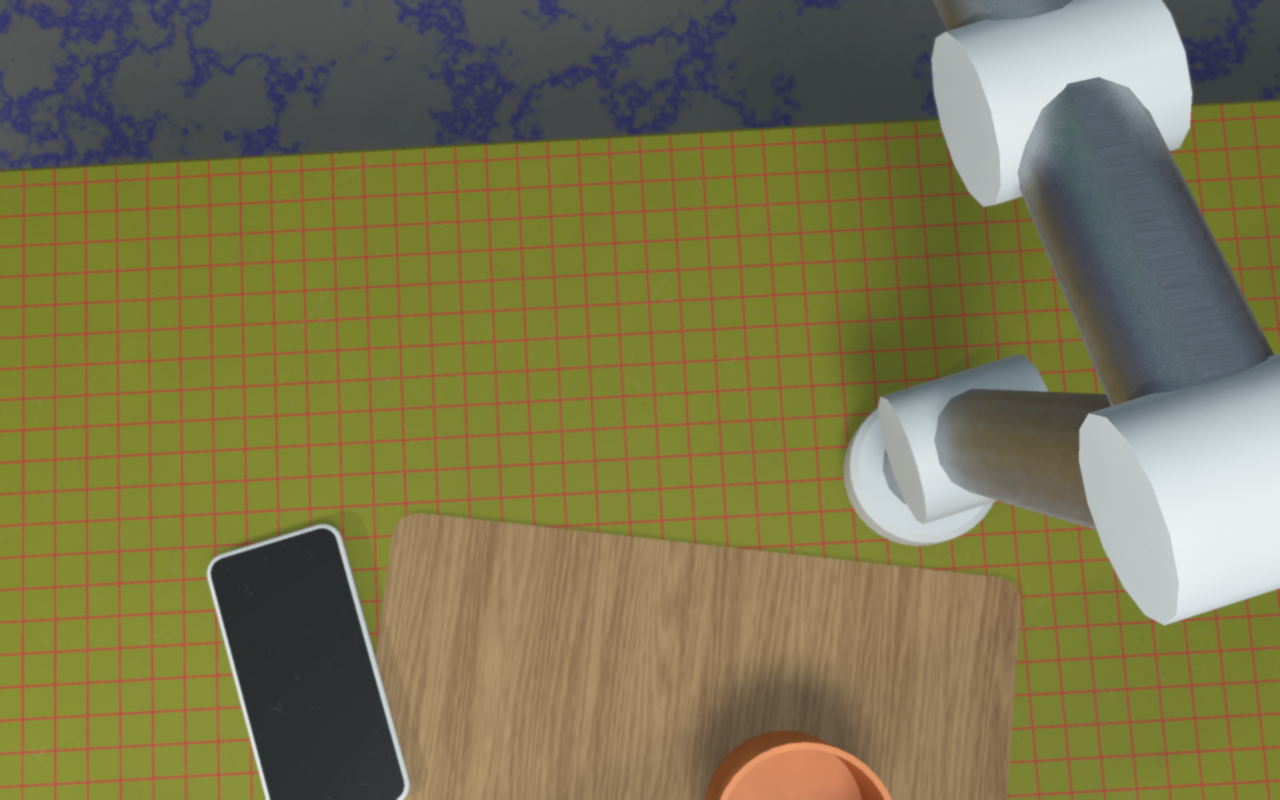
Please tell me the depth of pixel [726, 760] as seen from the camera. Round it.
82 cm
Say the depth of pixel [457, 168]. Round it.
89 cm
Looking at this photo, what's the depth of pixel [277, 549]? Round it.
85 cm
